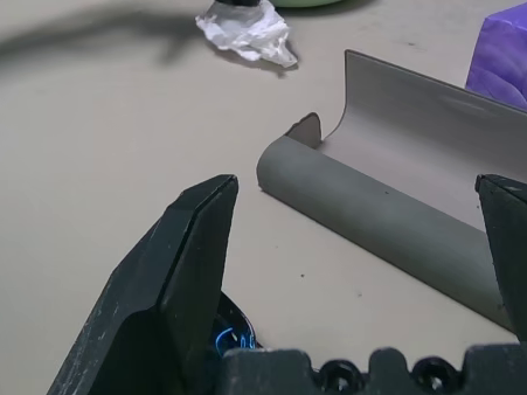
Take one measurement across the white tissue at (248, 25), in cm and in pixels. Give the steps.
Real span: about 4.0 cm
Edges: (243, 58), (252, 7)
Span in the image = sqrt((252 - 243)^2 + (58 - 7)^2) = 52 px
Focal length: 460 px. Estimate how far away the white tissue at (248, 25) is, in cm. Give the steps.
Distance from the camera = focal length * real span / span in the image = 460 * 4.0 / 52 = 35.4 cm
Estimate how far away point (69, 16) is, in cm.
41.6
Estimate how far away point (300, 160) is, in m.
0.233
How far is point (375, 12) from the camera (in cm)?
45.4
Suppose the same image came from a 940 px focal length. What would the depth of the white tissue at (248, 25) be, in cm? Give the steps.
Distance from the camera = focal length * real span / span in the image = 940 * 4.0 / 52 = 72.3 cm
